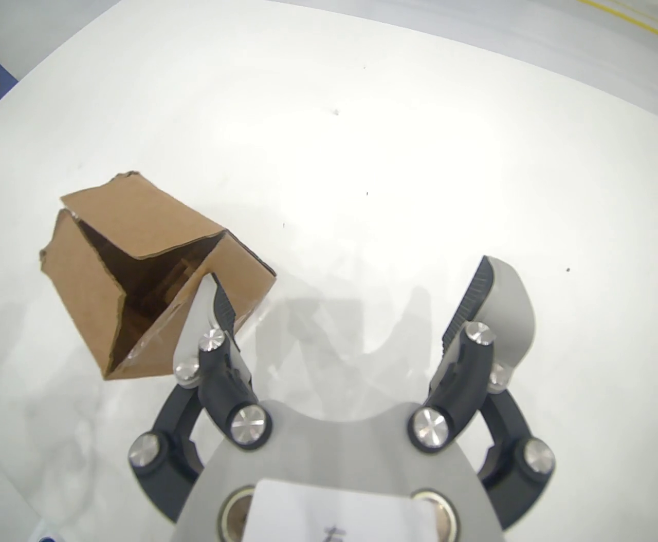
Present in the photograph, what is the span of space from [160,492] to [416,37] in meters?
0.445

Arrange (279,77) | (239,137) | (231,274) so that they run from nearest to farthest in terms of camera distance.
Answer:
(231,274) → (239,137) → (279,77)

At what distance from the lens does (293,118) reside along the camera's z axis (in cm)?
25.2

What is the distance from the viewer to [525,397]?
6.23 inches

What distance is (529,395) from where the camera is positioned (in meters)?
0.158

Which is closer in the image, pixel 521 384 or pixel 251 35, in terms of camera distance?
pixel 521 384

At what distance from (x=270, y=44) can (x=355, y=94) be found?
0.492ft

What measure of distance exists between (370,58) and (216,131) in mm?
200

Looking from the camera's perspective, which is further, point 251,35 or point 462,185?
point 251,35

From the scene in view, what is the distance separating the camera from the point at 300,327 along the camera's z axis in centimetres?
17.8

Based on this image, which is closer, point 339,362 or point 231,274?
point 231,274

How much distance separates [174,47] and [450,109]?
373 mm

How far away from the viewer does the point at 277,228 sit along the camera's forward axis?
207 millimetres

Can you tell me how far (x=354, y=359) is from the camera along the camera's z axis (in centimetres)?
17.0

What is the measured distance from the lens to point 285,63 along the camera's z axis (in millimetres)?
287

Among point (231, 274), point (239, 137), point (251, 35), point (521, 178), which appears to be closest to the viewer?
point (231, 274)

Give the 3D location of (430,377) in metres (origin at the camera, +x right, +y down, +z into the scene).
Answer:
(0.063, 0.079, 0.164)

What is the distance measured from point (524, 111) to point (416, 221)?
0.607ft

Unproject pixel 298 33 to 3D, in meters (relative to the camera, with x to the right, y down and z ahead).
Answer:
(-0.051, -0.299, 0.309)

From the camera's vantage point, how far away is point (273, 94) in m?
0.267

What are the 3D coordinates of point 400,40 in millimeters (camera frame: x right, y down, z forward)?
(79, -277, 297)

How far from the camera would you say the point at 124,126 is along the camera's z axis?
25.9 centimetres

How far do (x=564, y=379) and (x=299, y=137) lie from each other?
0.292 m
